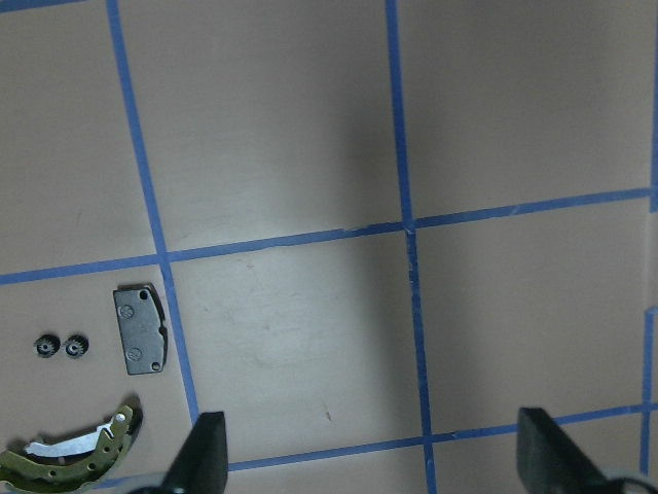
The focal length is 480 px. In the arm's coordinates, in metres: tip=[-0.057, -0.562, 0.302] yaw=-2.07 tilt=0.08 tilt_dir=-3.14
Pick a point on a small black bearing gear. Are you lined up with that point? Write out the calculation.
Small black bearing gear: pixel (46, 345)
Where the gripper would land: (334, 250)
Offset right in the image ~ -0.288 m
Offset up in the image ~ -0.089 m
Image right, in the arm's axes = (cos(yaw), sin(yaw)) = (cos(-2.07), sin(-2.07)) = (-0.479, -0.878)
Image up, in the arm's axes = (-sin(yaw), cos(yaw)) = (0.878, -0.479)
Move = offset right * image right + offset up * image up = -0.288 * (-0.479, -0.878) + (-0.089) * (0.878, -0.479) = (0.060, 0.295) m
Goal = tip + move = (-0.057, -0.562) + (0.060, 0.295) = (0.003, -0.267) m
Distance to move = sqrt(0.060**2 + 0.295**2) = 0.301 m
Lined up (within 0.02 m)? 0.301 >= 0.02, so no
